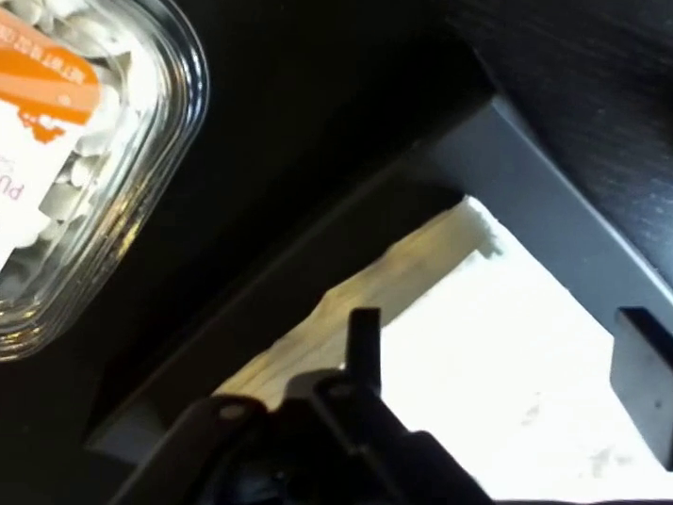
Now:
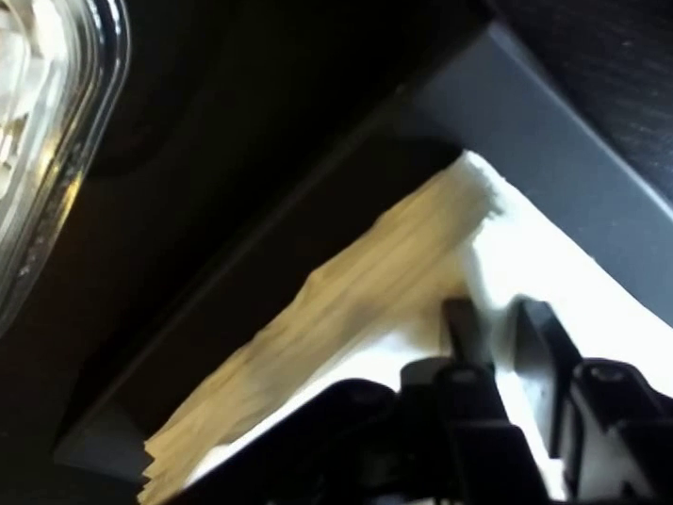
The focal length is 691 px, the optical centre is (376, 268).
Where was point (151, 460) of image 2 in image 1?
hidden
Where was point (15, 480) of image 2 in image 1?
[29, 472]
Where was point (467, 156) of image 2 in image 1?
[468, 201]
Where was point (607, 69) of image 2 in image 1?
[584, 131]
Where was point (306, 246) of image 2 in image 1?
[325, 268]
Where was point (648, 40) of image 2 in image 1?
[618, 110]
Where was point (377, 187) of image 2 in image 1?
[390, 221]
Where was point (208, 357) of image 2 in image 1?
[229, 362]
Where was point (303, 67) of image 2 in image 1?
[330, 116]
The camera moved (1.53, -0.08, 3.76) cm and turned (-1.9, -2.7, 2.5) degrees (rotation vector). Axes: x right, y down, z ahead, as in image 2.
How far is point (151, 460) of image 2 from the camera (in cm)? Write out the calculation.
Same point in image 1: hidden, so can't triangulate
Depth: about 26.7 cm
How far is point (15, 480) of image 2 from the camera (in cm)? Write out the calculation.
Same point in image 1: (29, 472)
Lens distortion: small
Without the rotation = (29, 472) rotated by (1.9, 2.7, -2.5) degrees = (80, 457)
Shift in x = 80 - 15 = 65 px
Pixels from centre = 80 - 376 = -296 px
Depth = (focal length * move right - pixels from centre * move ahead) / shift = (691 * 1.53 - (-296) * 3.76) / 65 = (1057.23 - (-1112.96)) / 65 = 2170.19 / 65 = 33.4 cm
